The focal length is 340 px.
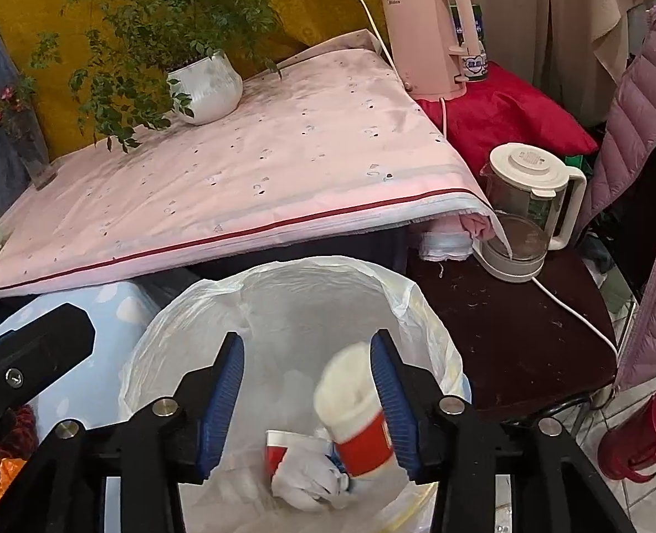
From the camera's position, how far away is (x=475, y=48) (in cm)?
48.6

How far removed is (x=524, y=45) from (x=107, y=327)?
110.8cm

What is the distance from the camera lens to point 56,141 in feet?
2.971

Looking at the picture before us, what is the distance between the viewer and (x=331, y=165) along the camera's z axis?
36.8 cm

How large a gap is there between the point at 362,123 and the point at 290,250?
0.225 m

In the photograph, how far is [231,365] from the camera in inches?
3.88

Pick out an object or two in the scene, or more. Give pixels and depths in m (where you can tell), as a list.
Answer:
- white bag (305, 272): 0.293 m
- white cloth (305, 483): 0.304 m
- red flask (649, 433)
- kettle (527, 211): 0.509 m

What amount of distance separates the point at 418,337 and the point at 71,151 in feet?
4.373

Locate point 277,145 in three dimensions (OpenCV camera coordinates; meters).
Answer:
(-0.068, -0.167, 0.454)

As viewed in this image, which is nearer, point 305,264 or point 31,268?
point 305,264

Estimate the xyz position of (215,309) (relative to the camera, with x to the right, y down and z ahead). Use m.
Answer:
(-0.101, 0.040, 0.298)

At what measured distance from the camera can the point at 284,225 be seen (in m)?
0.326

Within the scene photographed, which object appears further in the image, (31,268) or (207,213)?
(31,268)

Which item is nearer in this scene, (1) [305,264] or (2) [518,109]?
(1) [305,264]

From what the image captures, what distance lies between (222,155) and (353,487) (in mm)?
474

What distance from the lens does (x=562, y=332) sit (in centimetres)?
46.2

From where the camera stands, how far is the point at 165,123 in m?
0.610

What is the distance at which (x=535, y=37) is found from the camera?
65.8 centimetres
